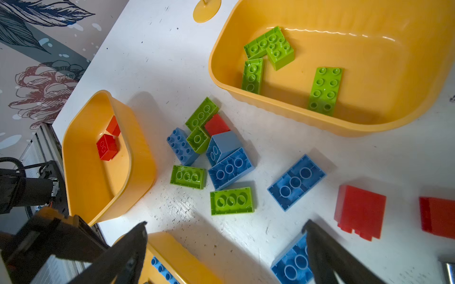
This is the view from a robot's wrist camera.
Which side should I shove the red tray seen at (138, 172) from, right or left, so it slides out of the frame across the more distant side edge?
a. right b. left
b. left

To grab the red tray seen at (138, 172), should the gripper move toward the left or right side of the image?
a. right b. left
b. left

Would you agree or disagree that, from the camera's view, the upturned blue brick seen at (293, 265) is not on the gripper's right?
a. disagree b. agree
a. disagree

